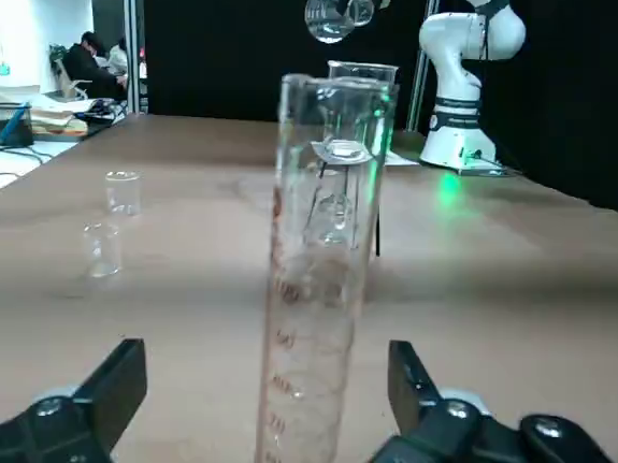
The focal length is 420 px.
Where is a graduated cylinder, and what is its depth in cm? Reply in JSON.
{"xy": [317, 270], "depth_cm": 14.8}
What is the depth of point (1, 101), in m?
1.060
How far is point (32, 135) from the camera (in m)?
1.058
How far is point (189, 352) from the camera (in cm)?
35.8
